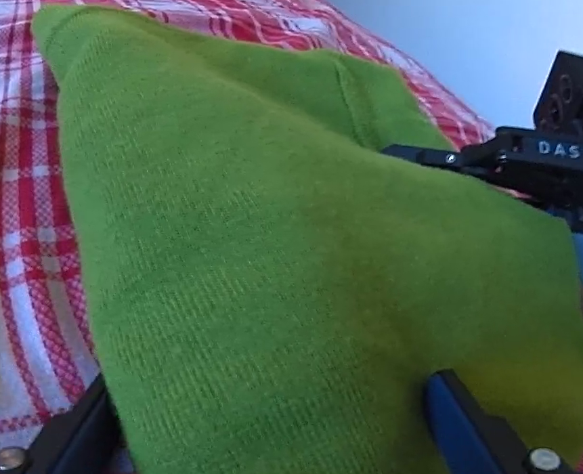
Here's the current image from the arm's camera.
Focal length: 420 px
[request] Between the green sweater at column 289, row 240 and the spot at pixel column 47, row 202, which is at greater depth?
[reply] The spot at pixel column 47, row 202 is more distant.
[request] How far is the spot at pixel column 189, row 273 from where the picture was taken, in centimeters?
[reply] Around 9.8cm.
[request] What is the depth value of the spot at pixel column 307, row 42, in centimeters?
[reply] The spot at pixel column 307, row 42 sits about 39.2cm away.
